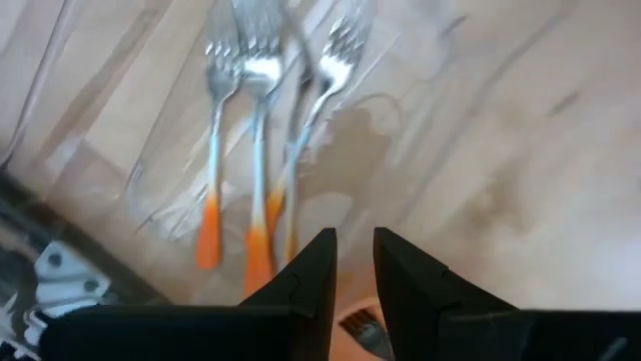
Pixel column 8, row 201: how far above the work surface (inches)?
0.6

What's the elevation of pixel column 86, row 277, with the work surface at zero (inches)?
1.0

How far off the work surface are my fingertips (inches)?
4.5

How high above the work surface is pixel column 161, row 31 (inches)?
0.0

